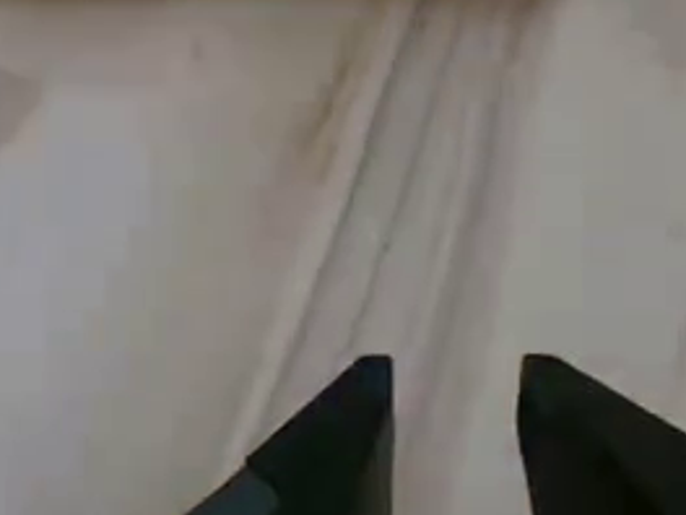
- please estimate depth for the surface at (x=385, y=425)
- Somewhere near 8.6 cm.
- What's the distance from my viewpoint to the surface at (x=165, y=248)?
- 19.1 cm from the camera.
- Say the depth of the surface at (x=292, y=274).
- Around 18.8 cm.
